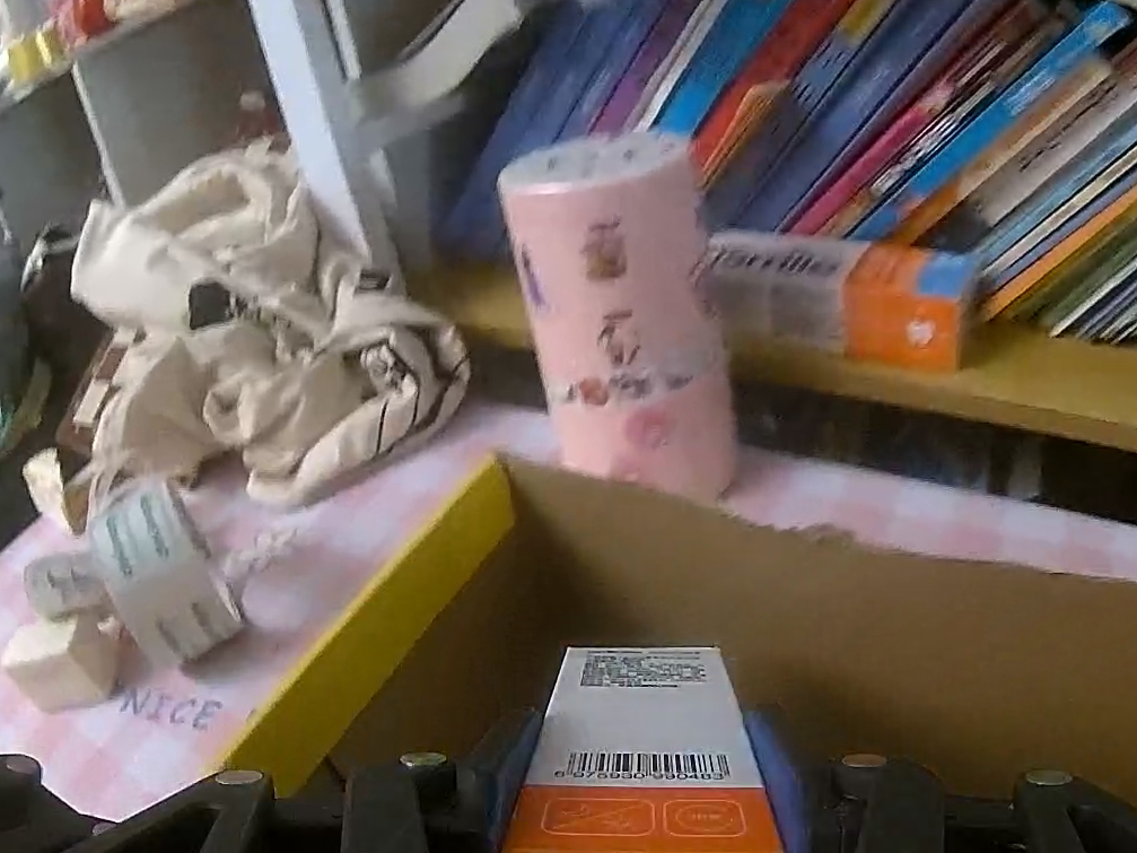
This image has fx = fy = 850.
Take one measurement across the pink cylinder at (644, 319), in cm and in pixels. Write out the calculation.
True size ≈ 7.6 cm
Opposite edges: (534, 340), (712, 307)
Size in pixels = √((712 - 534)² + (340 - 307)²) = 181 px
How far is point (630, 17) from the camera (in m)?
0.398
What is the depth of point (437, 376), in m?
0.479
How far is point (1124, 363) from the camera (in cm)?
36.5
